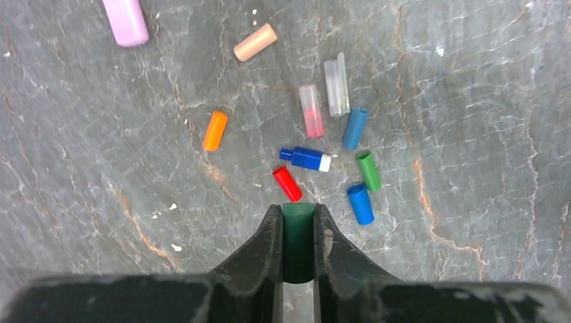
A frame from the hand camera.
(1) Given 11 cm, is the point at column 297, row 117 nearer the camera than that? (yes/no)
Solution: no
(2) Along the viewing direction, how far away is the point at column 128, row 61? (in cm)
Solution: ~26.8 cm
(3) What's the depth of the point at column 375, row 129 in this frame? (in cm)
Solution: ~25.6 cm
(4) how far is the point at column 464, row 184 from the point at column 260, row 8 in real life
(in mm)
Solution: ~205 mm
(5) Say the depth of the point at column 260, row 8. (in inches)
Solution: ~9.3 in
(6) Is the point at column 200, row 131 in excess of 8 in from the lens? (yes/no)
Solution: yes
